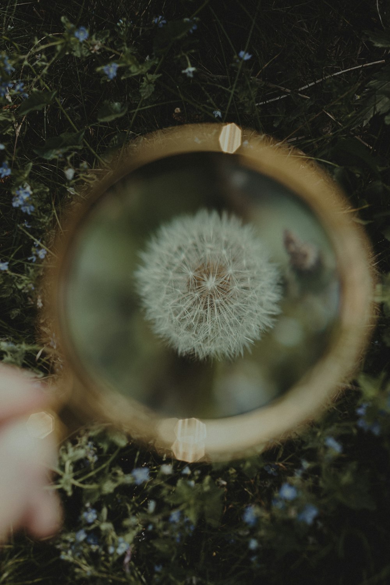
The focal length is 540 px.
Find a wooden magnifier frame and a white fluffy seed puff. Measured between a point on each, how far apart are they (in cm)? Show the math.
Wooden magnifier frame: at (306, 390), depth ≈ 14.4 cm
White fluffy seed puff: at (208, 285), depth ≈ 16.3 cm
Gap across the image ≈ 3.8 cm
Depth gap = 16.3 - 14.4 = 1.9 cm
Straight-line distance = √(gap across the image² + depth gap²) = √(3.8² + 1.9²) = 4.2 cm
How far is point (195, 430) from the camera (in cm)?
15.2
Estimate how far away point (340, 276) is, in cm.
14.1
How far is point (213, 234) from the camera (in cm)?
15.3
